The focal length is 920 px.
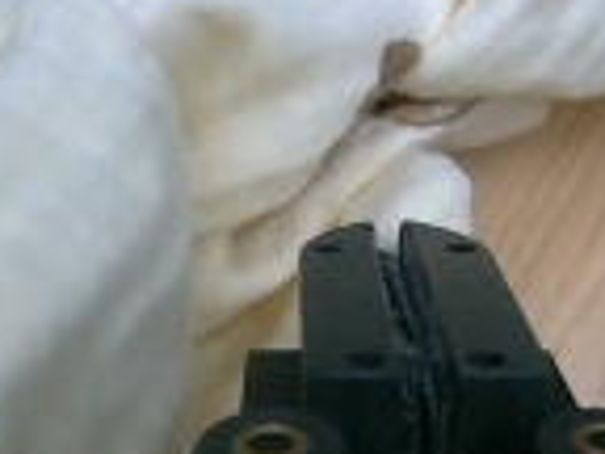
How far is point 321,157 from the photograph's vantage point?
14.1 centimetres

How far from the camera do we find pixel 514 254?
161 mm

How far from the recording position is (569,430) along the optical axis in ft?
0.24

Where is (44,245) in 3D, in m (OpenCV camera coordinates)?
(-0.027, 0.002, 0.097)

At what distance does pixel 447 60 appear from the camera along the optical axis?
148 mm

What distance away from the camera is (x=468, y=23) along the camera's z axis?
5.85 inches

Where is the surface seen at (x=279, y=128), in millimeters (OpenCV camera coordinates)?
(-3, -14, 132)

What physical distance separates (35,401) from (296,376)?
28mm

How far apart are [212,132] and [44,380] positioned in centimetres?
4.7

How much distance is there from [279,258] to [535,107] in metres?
0.06

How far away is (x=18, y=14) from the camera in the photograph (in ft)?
0.35

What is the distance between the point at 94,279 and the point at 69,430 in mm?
17

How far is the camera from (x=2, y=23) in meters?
0.11

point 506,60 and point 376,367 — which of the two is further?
point 506,60

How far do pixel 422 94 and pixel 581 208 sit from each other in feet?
0.13

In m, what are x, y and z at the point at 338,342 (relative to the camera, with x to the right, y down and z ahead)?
(0.003, 0.011, 0.088)

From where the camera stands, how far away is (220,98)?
12.8 centimetres

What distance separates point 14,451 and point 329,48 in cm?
7.0

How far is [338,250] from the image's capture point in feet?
0.37
